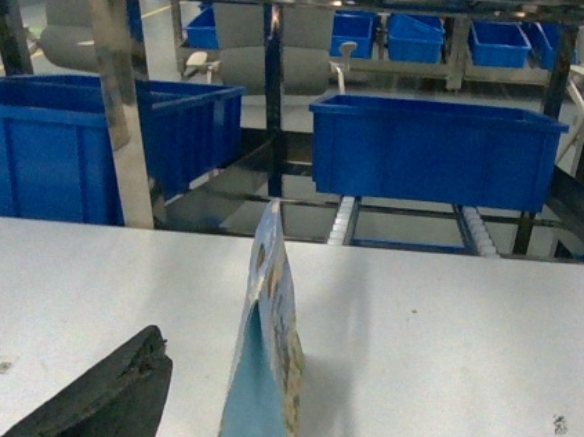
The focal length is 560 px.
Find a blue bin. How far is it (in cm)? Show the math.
Position in the image: (380, 146)
Edges: (313, 141), (552, 162)
Apparent size = √((552 - 313)² + (162 - 141)²) = 240 px
True size ≈ 43.1 cm
Distance = focal length × true size / apparent size = 560 × 43.1 / 240 = 100.6 cm
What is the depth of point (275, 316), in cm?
36.6
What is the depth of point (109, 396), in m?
0.08
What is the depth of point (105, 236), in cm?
64.1
